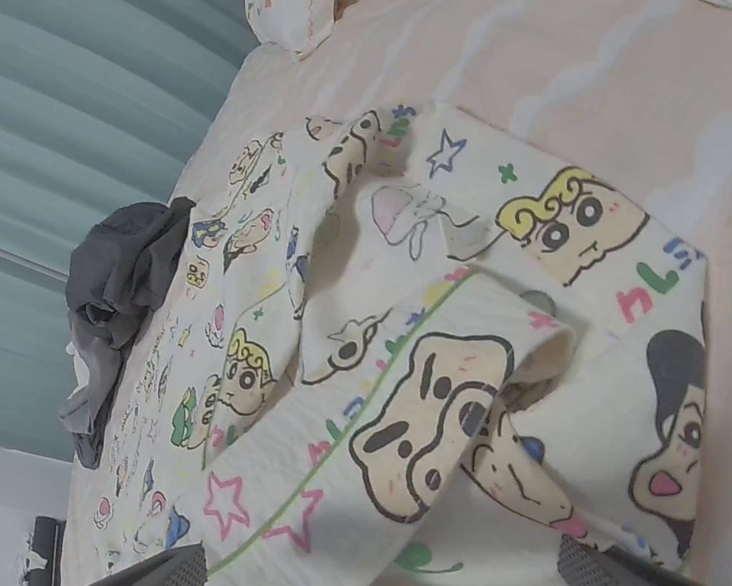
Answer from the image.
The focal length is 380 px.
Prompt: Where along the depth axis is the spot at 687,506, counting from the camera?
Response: 0.055 m, roughly.

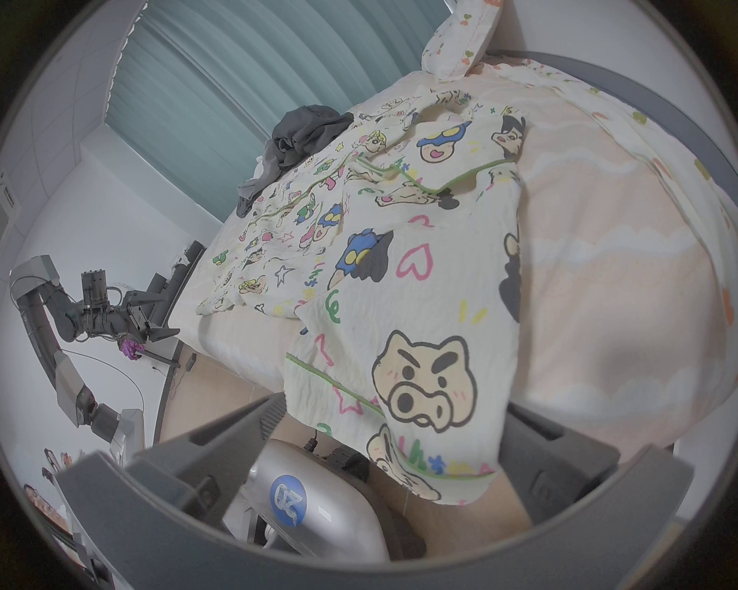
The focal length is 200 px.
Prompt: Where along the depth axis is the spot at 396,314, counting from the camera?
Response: 0.099 m, roughly.

